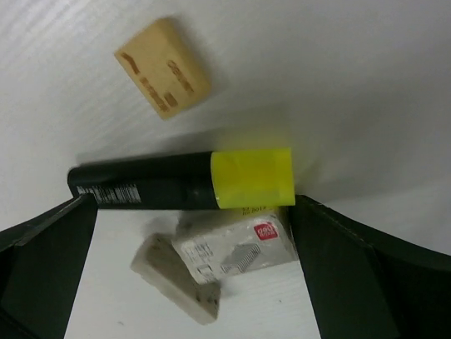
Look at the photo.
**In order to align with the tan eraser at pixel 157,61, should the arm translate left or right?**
Relative to the gripper, the tan eraser at pixel 157,61 is on the left.

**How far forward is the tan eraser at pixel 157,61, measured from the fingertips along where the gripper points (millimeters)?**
The tan eraser at pixel 157,61 lies ahead of the gripper tips, along the gripper axis, by 19 millimeters.

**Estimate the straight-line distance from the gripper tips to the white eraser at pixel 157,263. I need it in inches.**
The gap from the gripper tips to the white eraser at pixel 157,263 is around 1.6 inches.

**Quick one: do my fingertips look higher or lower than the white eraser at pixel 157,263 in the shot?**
The fingertips are higher in the shot.

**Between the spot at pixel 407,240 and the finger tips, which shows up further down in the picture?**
The spot at pixel 407,240 is further down in the picture.

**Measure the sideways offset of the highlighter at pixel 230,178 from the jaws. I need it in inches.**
The side-to-side move that centers the gripper on the highlighter at pixel 230,178 is 0.6 inches right.

